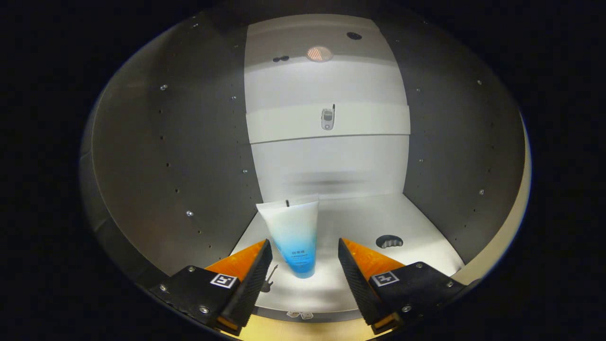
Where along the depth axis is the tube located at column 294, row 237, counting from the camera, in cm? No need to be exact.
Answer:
~12 centimeters
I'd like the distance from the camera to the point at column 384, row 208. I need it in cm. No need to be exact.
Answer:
~28 centimeters
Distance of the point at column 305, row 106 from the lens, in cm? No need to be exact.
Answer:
~27 centimeters
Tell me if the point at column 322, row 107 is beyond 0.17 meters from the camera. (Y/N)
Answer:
Y
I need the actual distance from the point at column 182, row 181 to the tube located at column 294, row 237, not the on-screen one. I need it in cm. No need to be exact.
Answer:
~13 centimeters
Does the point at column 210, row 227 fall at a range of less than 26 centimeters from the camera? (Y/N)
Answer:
Y
